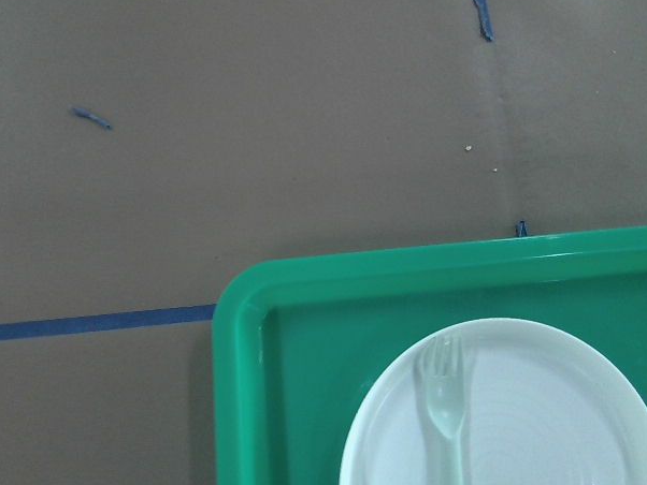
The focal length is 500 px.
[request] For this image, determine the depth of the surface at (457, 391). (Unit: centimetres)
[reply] 29.3
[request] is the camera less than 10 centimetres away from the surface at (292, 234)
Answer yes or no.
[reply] no
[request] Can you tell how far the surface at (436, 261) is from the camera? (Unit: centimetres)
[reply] 28.2
